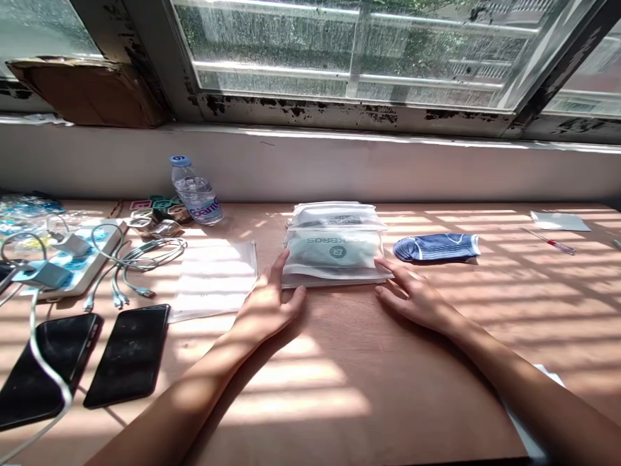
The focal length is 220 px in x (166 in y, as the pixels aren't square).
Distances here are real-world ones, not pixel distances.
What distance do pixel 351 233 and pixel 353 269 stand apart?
9.0cm

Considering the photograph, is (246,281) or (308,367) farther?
(246,281)

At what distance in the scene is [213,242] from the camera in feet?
1.661

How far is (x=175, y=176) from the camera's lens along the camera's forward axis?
0.472 meters

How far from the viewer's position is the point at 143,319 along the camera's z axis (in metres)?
0.362

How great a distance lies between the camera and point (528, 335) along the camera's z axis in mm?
327

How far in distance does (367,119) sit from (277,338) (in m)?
0.619

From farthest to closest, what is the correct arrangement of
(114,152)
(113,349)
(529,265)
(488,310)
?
(114,152) > (529,265) > (488,310) > (113,349)

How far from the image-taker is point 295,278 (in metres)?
0.405

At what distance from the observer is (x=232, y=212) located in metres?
0.597

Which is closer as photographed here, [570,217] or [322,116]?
[322,116]

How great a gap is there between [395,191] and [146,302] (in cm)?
64.3

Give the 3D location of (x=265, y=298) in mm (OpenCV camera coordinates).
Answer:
(-64, 125, 322)

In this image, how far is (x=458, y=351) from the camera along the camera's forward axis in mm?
312

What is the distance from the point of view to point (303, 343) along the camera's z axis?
0.331 m

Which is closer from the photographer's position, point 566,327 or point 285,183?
point 566,327

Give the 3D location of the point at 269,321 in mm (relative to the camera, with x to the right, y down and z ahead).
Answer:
(-56, 163, 307)

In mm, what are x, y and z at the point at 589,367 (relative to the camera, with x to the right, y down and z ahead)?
(411, 263, 291)

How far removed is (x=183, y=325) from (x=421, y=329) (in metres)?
0.384

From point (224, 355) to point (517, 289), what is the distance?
1.708 feet

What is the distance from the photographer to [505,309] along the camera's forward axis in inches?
14.38

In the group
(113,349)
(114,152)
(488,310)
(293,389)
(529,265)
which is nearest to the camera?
(293,389)

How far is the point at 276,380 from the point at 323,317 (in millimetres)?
124
